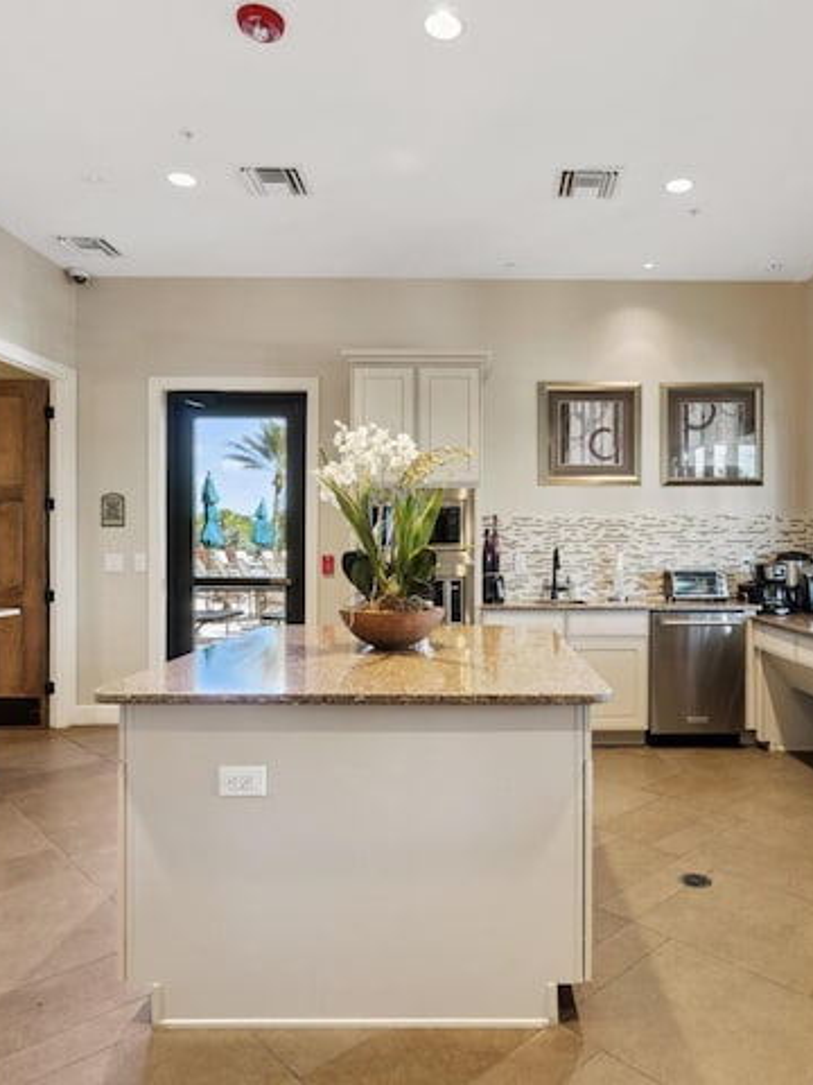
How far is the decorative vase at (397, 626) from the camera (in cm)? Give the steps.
Opposite edges: (340, 617), (441, 617)
Real size ≈ 34.1 cm
Size in the image = 441 - 340 = 101 px
Focal length ≈ 710 px
Distance = focal length × real size / size in the image = 710 × 34.1 / 101 = 239.7 cm
